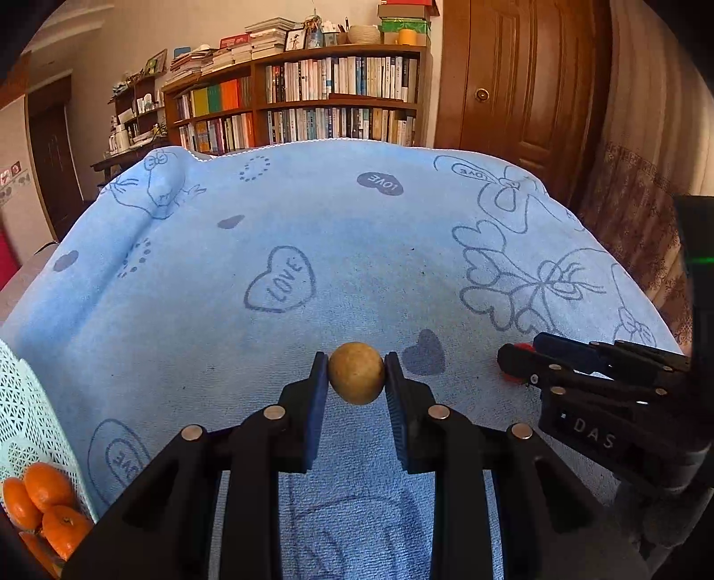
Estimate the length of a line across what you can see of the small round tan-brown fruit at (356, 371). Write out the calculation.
Actual size ≈ 2.7 cm
Opposite edges: (356, 341), (356, 405)
Apparent size = 405 − 341 = 64 px
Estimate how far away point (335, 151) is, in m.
0.43
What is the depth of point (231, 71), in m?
0.99
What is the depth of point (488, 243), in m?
0.28
